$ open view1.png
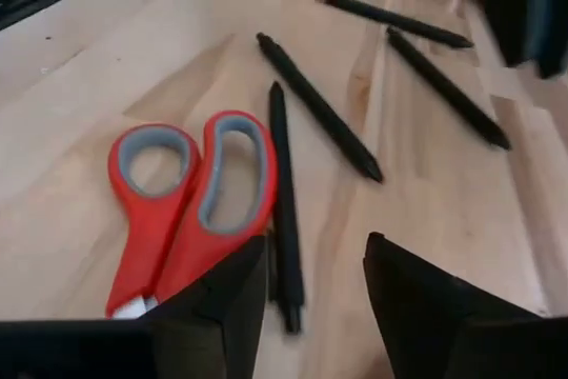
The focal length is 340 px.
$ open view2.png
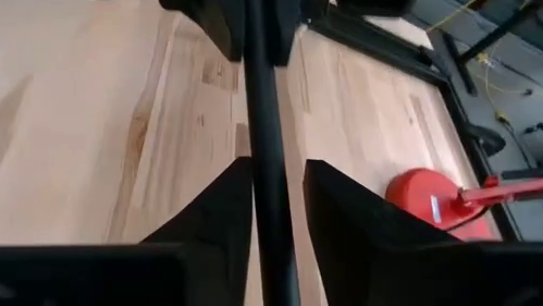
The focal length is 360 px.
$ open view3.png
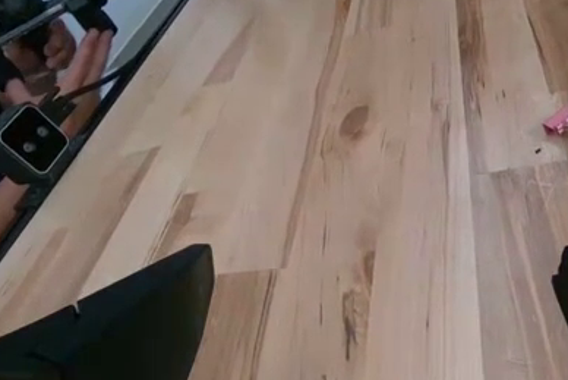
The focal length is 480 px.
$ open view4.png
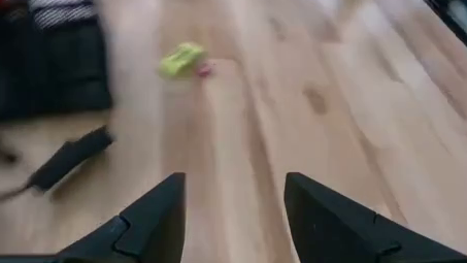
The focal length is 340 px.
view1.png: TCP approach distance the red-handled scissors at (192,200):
3.0cm
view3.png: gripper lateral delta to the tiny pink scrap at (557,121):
9.2cm right
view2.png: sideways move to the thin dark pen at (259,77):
0.8cm left
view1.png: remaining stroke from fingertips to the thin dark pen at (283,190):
4.8cm
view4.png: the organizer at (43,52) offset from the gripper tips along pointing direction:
20.9cm
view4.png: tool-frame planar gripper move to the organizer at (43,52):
16.1cm left, 2.1cm up
